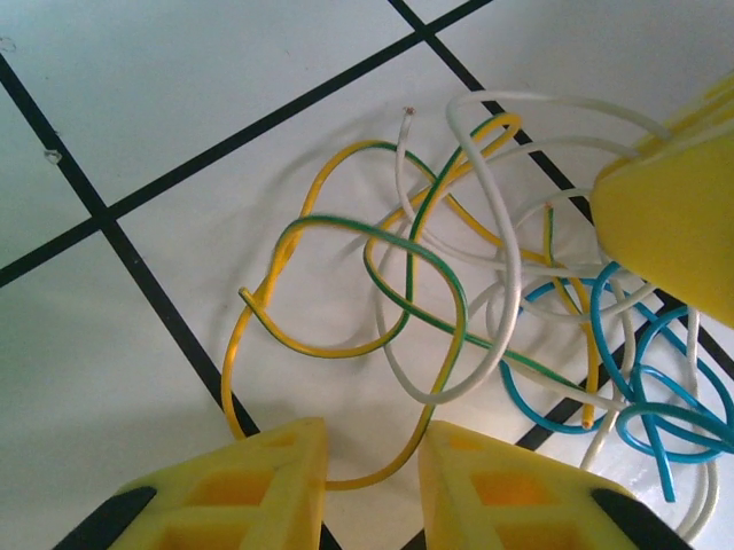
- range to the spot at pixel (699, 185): 6.3cm
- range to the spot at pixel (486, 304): 10.9cm
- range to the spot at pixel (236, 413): 9.7cm
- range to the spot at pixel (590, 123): 12.7cm
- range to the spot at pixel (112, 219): 10.6cm
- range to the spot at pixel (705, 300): 6.9cm
